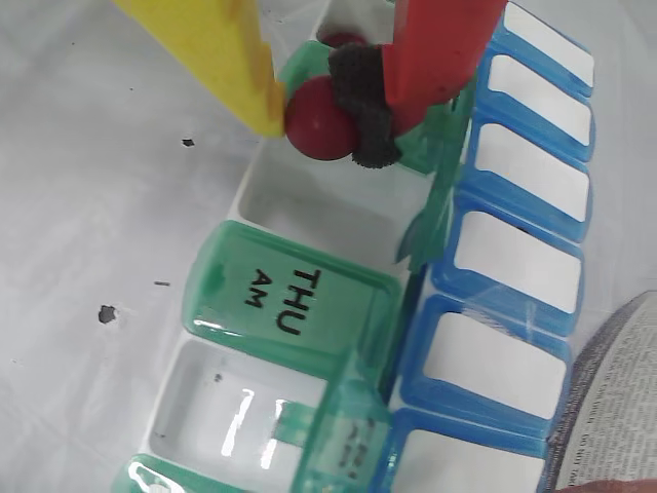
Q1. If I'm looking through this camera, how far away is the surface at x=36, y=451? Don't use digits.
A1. Four inches

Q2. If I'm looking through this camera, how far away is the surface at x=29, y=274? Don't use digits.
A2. Four inches

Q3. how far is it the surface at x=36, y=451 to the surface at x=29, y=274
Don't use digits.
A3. Three inches

